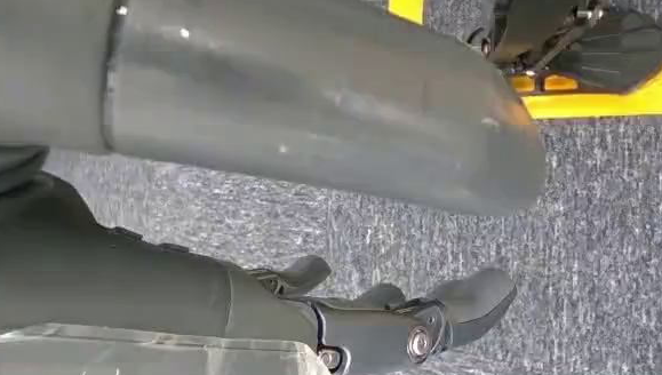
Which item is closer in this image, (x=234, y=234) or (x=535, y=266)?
(x=535, y=266)

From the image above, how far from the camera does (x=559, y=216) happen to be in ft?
1.829

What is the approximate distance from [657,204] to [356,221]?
396 mm

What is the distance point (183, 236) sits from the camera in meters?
0.984

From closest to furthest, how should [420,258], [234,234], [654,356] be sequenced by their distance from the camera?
[654,356] < [420,258] < [234,234]

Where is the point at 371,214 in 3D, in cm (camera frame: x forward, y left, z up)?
(72.5, -6.0, -3.9)

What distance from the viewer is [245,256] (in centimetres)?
87.8

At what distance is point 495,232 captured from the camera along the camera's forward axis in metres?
0.606

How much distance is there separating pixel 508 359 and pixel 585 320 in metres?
0.107

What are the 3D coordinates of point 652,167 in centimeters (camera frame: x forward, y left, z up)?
(49.8, -34.6, 2.1)

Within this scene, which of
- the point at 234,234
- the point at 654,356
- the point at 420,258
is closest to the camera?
the point at 654,356

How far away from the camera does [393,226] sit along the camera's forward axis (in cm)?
69.8

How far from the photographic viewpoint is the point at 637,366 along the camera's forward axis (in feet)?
1.651

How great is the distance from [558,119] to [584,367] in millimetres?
285

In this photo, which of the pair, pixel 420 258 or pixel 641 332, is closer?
pixel 641 332

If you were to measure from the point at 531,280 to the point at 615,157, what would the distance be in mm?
174

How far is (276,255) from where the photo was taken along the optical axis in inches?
32.80

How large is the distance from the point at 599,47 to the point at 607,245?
0.221 meters

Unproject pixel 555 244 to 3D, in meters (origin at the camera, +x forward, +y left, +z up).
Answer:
(0.560, -0.263, -0.067)

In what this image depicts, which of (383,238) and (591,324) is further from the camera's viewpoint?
(383,238)

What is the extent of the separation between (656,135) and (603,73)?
88 mm

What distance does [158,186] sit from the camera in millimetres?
1045

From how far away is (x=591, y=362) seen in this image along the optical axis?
53.2cm
